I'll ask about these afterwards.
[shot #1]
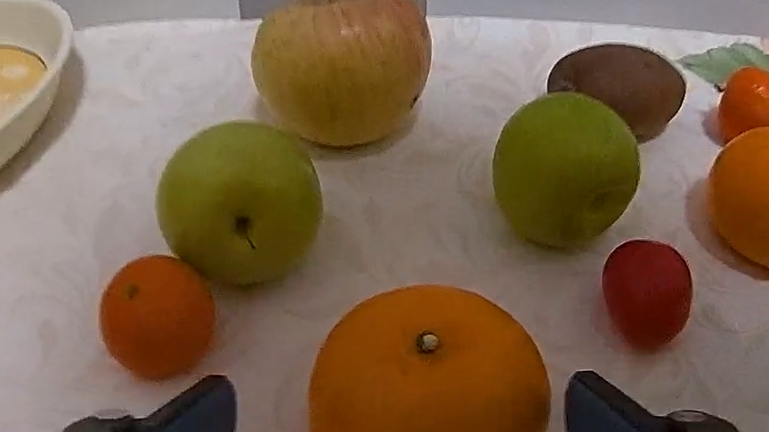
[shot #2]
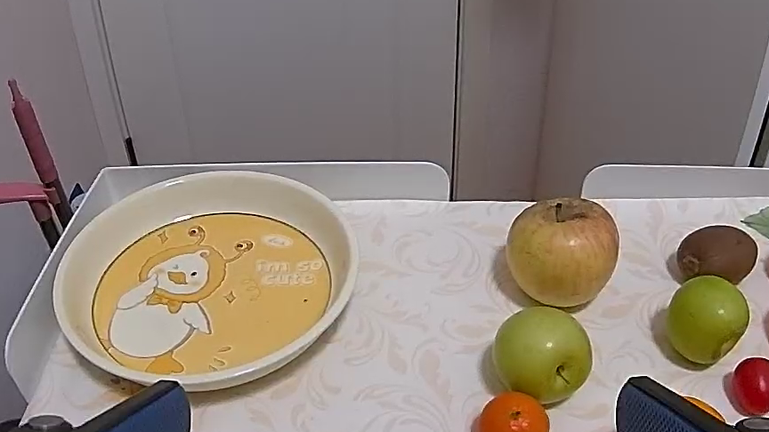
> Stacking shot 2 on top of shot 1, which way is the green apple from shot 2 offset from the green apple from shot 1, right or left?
Right
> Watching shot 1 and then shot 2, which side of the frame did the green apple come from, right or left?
Left
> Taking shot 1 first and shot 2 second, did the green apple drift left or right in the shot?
Right
